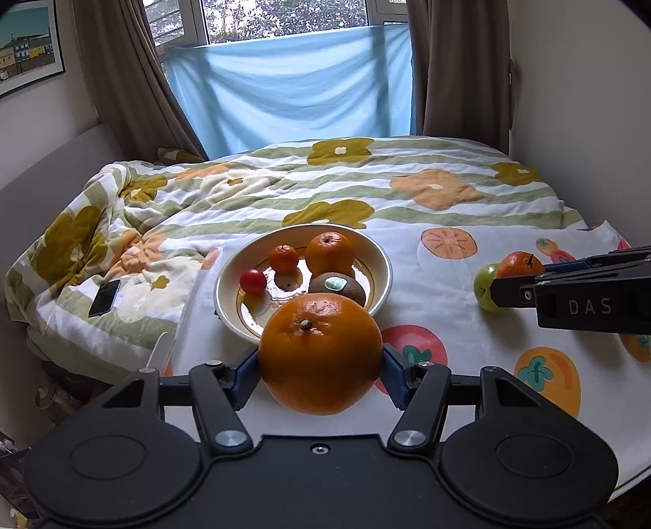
Prompt: The orange near (x=320, y=352) less wide than 0.08 meters?
Response: yes

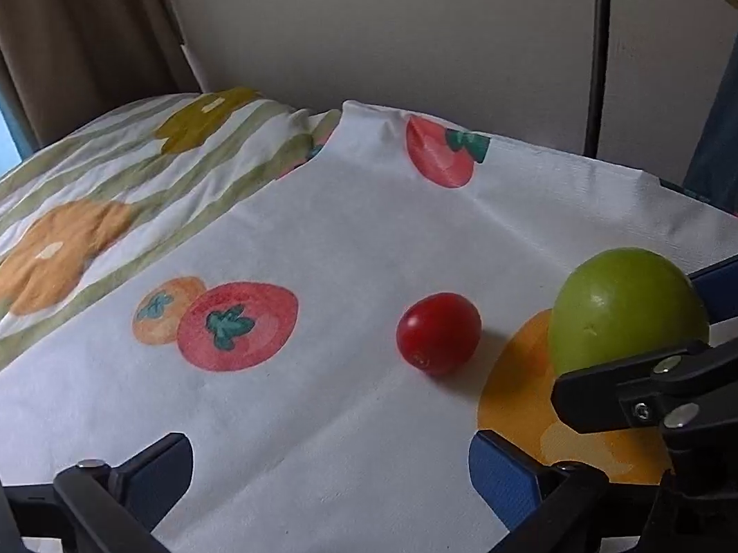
Prompt: The small red tomato near (x=438, y=333) less wide than 0.06 meters?
Response: yes

